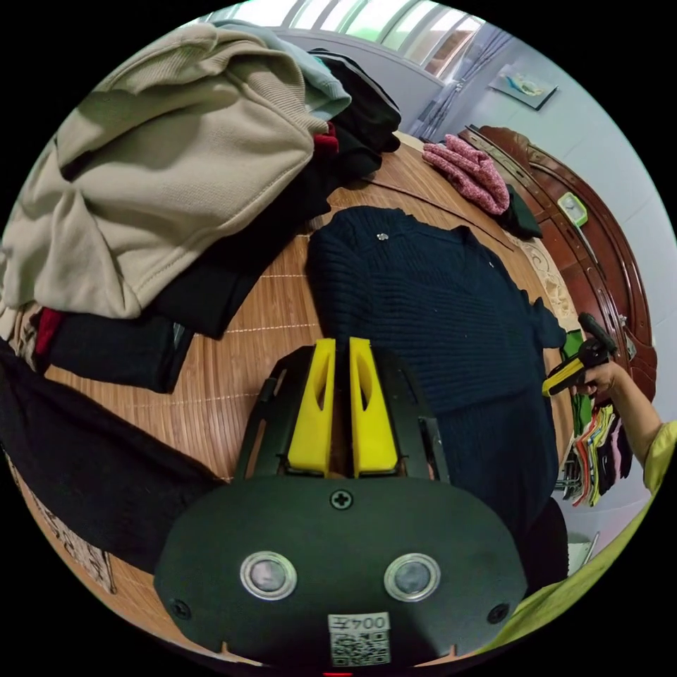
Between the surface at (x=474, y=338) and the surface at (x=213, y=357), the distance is 14.2 in.
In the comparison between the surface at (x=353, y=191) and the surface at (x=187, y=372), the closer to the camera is the surface at (x=187, y=372).
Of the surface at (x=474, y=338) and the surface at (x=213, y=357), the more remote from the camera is the surface at (x=474, y=338).
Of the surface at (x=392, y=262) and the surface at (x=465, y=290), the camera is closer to the surface at (x=392, y=262).
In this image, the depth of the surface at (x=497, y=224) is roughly 26.1 in.
